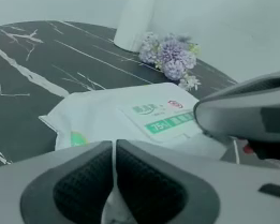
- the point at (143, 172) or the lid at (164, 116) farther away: The lid at (164, 116)
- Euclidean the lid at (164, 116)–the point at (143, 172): 7.0 cm
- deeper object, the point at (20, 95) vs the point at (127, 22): The point at (127, 22)
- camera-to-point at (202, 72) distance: 50.0 cm
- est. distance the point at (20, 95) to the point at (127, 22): 33.6 cm
